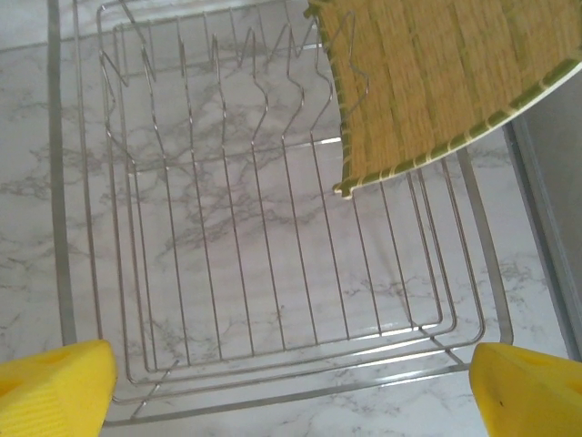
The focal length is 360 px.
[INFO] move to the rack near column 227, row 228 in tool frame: Left 70 millimetres / down 91 millimetres / forward 268 millimetres.
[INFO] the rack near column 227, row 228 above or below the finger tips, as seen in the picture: Above.
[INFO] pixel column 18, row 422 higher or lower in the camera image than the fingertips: Lower.
